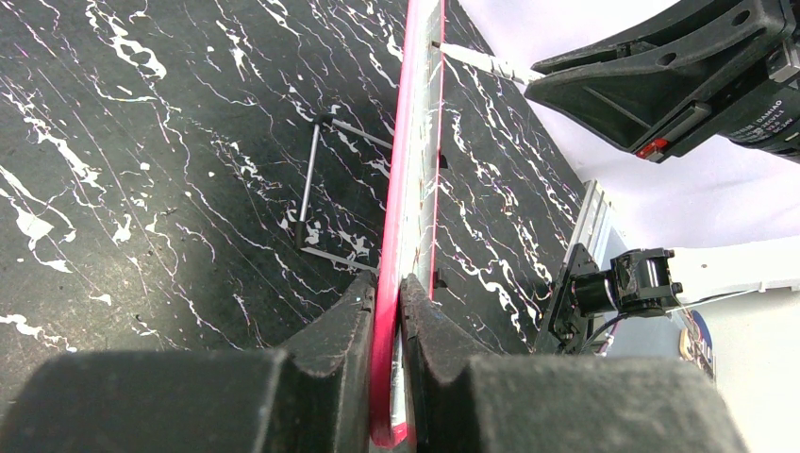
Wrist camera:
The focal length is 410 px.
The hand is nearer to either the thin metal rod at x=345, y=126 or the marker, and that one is the marker.
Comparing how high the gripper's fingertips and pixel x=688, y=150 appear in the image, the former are lower.
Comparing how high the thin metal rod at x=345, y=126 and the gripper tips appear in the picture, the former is higher.
